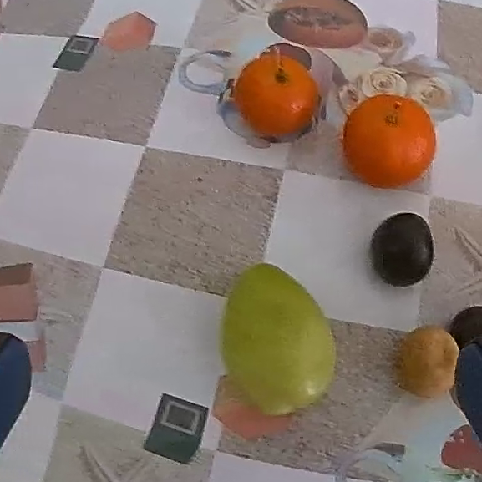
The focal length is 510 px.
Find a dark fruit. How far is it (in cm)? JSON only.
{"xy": [403, 241], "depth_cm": 18.7}
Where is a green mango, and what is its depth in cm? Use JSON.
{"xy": [278, 350], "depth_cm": 16.3}
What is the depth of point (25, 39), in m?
0.285
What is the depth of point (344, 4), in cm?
27.2
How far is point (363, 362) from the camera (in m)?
0.191
